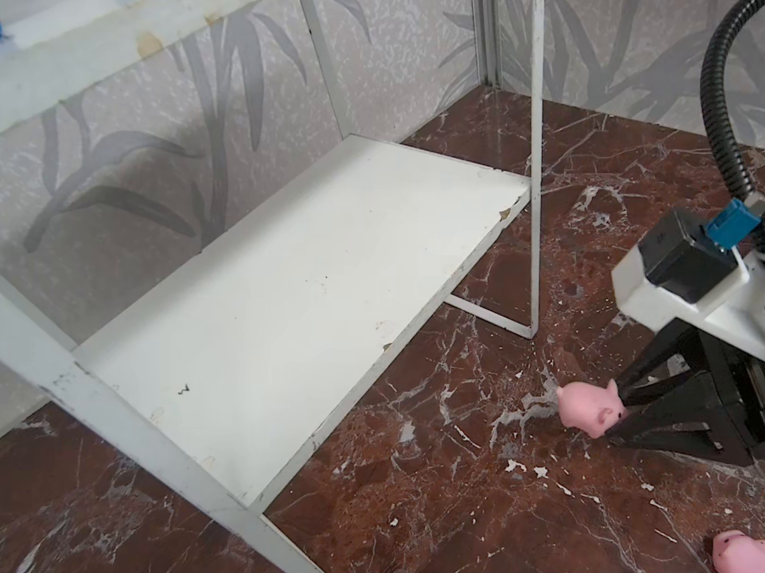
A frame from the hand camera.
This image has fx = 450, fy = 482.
- A vertical partition drawn in the image halfway between the pink-hooded figurine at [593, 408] and the pink pig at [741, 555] splits the picture in two. Which part holds the pink pig: right or left?
- Right
- Which side should I shove the pink pig from, left or right, so it slides out of the frame across the closer side edge?
- Left
